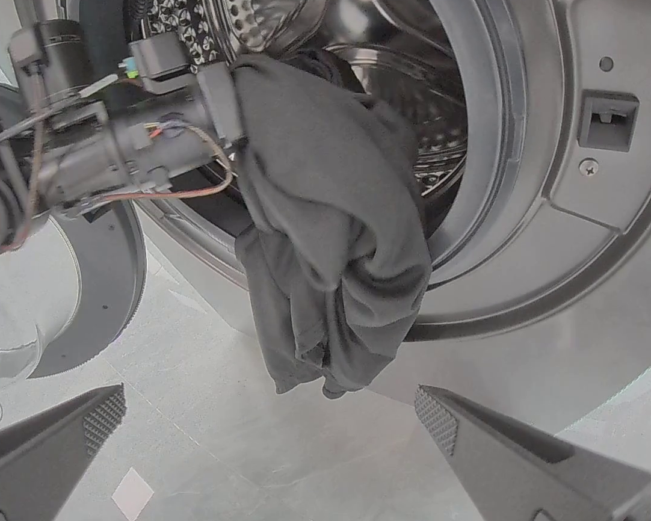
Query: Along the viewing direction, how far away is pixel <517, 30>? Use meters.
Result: Looks like 0.09 m.
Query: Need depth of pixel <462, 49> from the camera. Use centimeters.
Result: The depth is 10 cm.
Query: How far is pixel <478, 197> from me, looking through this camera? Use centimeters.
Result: I'd say 15 cm.
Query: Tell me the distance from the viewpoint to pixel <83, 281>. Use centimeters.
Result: It's 31 cm away.
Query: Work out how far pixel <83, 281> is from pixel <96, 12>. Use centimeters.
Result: Just about 31 cm.
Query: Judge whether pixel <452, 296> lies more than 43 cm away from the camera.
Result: no
